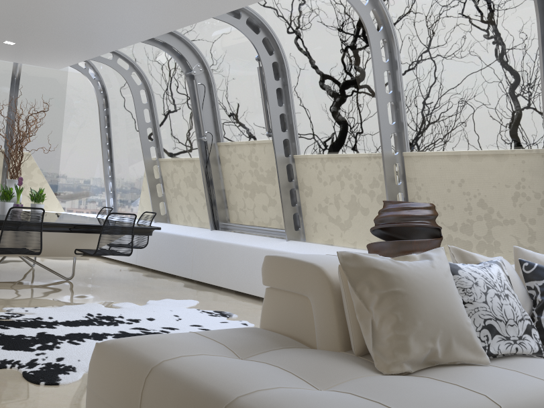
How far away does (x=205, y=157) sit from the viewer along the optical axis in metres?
8.06

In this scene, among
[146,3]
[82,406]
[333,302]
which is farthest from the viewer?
[146,3]

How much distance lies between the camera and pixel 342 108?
6348 mm

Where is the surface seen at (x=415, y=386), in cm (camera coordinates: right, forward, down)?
(51, 217, 65)

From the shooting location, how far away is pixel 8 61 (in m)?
8.41

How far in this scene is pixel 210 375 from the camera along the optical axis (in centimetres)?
208

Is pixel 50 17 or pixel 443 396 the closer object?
pixel 443 396

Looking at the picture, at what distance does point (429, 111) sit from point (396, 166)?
0.69 meters

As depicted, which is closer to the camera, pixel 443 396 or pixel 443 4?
pixel 443 396

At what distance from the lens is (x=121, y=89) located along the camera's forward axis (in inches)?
385

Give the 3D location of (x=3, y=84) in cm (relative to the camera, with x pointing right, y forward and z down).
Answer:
(-440, 955, -195)

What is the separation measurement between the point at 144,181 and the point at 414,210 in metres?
6.02

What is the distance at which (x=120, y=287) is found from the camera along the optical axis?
23.3ft

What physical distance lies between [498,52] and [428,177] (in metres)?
1.28

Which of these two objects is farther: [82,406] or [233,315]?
[233,315]

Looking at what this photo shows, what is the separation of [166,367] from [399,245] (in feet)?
9.42

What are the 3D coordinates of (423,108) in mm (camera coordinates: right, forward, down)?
(1420, 5613, -897)

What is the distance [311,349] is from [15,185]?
5916 mm

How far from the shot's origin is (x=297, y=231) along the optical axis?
7.12m

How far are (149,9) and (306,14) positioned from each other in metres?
1.61

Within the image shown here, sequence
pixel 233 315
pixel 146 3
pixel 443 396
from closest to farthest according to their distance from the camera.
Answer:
1. pixel 443 396
2. pixel 146 3
3. pixel 233 315

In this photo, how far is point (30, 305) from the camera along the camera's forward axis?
18.1ft

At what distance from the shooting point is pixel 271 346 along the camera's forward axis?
264 centimetres
